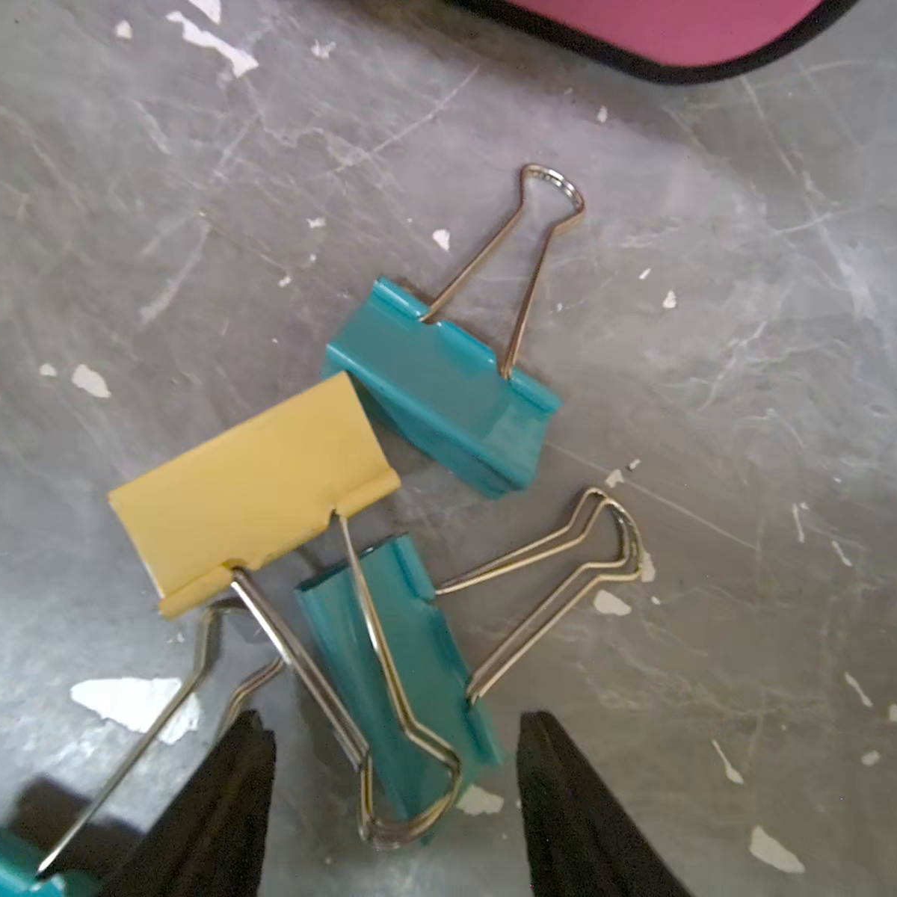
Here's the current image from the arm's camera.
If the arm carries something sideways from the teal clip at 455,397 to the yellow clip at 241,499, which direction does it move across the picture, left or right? Left.
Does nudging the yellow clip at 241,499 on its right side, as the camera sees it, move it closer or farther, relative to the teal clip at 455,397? Farther.
